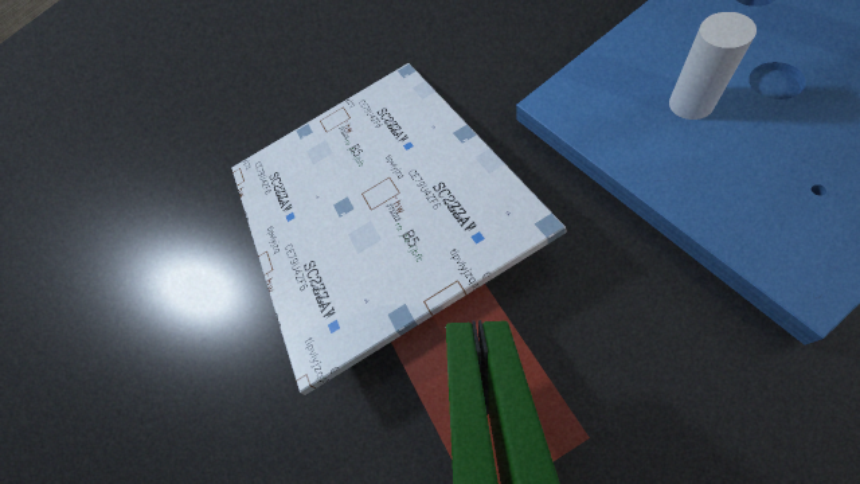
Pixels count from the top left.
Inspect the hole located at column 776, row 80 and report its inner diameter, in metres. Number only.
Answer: 0.02
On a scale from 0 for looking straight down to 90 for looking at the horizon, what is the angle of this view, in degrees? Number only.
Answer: 27
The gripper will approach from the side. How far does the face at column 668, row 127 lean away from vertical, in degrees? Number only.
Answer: 90
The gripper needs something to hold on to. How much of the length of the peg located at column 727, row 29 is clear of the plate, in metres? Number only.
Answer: 0.04
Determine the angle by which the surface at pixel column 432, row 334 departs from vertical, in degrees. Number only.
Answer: 90
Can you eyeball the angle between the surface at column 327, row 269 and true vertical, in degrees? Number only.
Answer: 81
